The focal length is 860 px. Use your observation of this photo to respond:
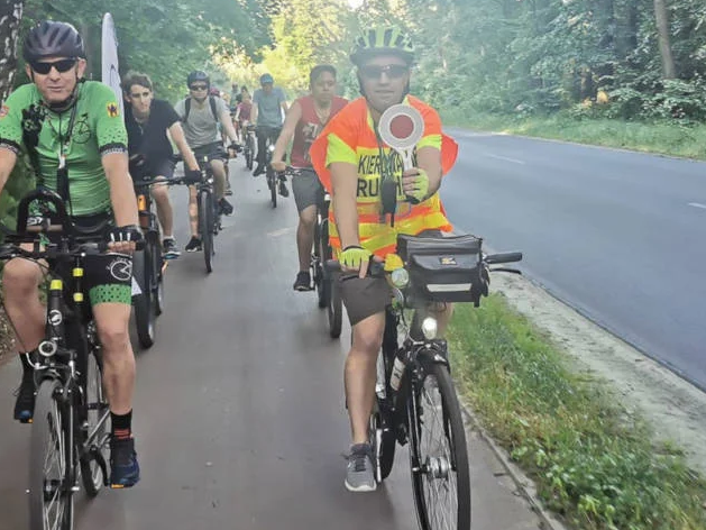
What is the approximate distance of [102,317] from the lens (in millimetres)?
3681

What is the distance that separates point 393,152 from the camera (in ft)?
12.3

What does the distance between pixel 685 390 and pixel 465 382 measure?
1420 millimetres

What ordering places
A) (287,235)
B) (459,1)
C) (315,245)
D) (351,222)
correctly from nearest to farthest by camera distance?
(351,222) < (315,245) < (287,235) < (459,1)

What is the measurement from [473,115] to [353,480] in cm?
4261

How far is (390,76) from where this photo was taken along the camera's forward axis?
3733 mm

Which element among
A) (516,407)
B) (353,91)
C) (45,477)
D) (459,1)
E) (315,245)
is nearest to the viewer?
(45,477)

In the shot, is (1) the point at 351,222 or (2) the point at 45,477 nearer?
(2) the point at 45,477

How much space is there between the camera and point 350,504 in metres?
3.89

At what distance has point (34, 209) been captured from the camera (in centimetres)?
409

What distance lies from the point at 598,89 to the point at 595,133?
23.2 ft

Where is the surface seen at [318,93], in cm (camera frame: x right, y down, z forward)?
(-33, -161, 801)

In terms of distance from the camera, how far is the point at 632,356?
6.29 metres

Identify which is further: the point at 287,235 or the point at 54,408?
the point at 287,235

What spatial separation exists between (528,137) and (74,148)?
28.9 metres

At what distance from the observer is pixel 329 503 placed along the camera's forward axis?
3.90m

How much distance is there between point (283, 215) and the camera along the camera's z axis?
1355cm

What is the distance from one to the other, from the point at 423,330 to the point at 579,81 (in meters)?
35.0

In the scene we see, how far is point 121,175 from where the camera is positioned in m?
3.74

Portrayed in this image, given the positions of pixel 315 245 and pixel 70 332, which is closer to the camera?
pixel 70 332

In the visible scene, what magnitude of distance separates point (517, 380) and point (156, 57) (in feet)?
59.8

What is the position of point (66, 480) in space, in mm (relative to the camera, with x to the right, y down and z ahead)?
(-1117, 836, 3357)

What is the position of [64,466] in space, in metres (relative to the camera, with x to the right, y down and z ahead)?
(-1.13, 0.79, 3.36)
